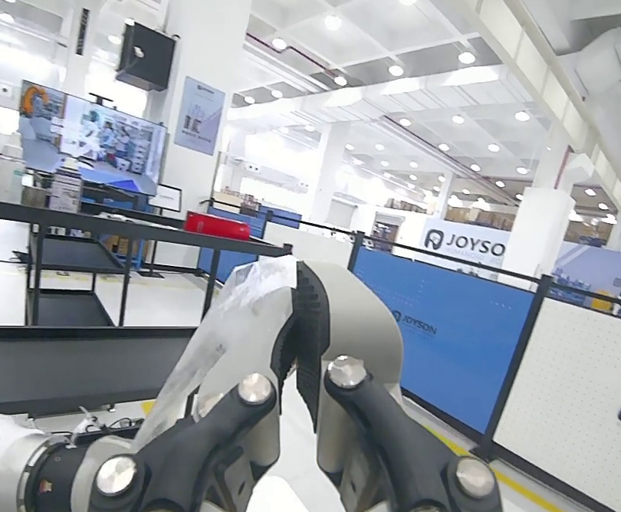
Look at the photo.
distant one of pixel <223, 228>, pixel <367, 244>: pixel <367, 244>
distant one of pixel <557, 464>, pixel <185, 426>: pixel <557, 464>
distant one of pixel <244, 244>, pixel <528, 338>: pixel <528, 338>
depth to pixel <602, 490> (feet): 5.8
